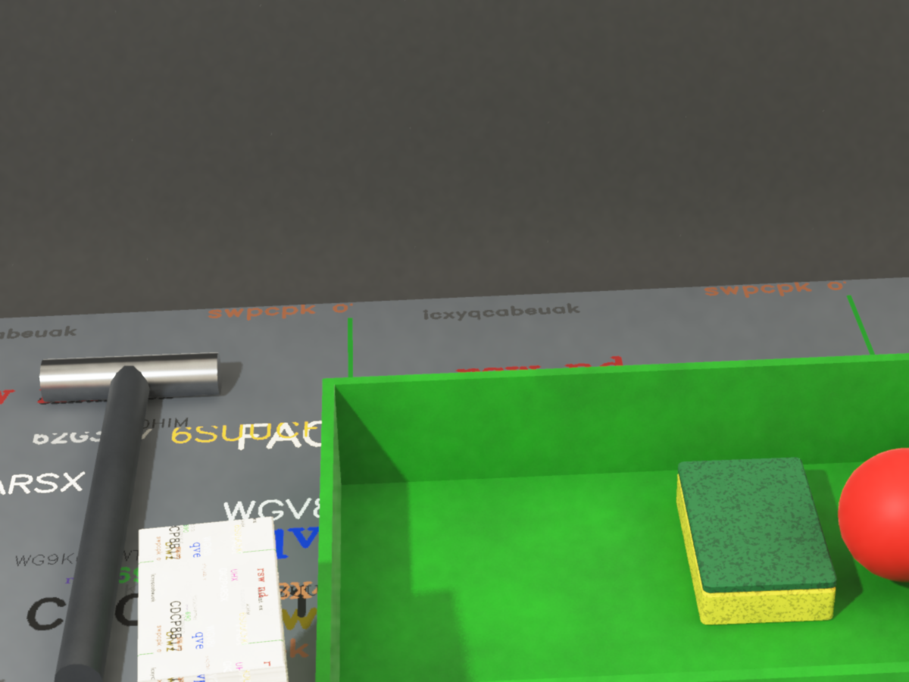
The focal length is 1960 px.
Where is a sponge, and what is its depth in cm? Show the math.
Pixel: (754, 542)
Edges: (685, 543), (824, 538)
Span in the image = √((824 - 685)² + (543 - 538)²) = 139 px
Physical span ≈ 7.5 cm
Depth = focal length · physical span / span in the image = 1960 · 7.5 / 139 = 105.8 cm
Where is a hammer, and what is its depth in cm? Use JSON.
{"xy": [113, 481], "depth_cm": 112.6}
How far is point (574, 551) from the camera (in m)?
1.100
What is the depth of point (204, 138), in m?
1.340
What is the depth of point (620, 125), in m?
1.350
